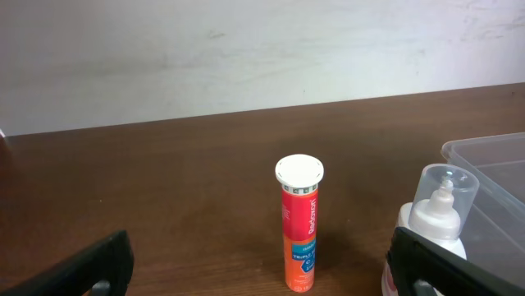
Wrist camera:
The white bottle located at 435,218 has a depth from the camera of 186 millimeters.
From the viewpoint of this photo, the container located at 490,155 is 266 millimeters away.
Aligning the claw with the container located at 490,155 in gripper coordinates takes 230 millimeters right and 52 millimeters down.
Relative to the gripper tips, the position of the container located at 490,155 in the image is higher.
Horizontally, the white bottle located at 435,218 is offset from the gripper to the right.
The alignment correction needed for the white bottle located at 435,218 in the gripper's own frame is 122 millimeters right and 54 millimeters down.
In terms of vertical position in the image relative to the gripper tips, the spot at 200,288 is further down.
